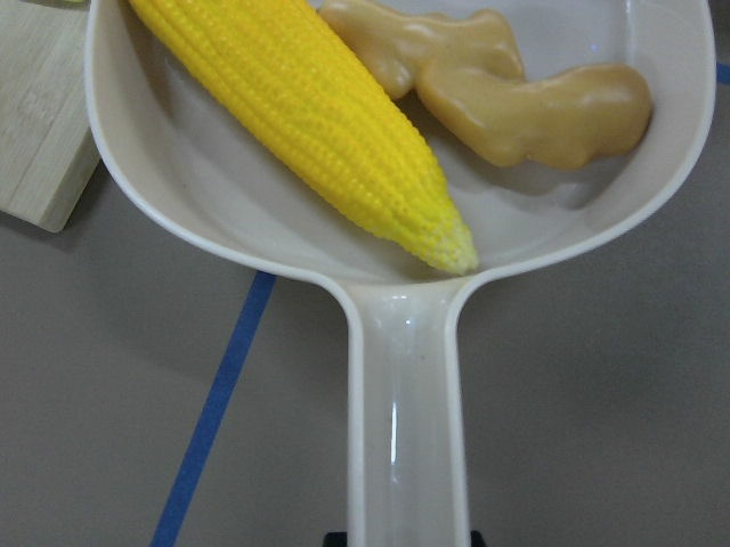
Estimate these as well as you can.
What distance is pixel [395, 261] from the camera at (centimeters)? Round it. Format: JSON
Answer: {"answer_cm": 22}
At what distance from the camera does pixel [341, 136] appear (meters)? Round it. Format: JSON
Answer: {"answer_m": 0.20}
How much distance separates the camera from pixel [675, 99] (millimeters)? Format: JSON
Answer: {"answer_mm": 196}
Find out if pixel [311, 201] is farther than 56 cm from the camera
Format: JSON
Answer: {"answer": false}
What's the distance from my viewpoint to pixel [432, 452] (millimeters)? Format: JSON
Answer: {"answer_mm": 149}
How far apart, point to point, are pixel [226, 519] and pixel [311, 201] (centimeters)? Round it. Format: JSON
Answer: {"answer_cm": 14}
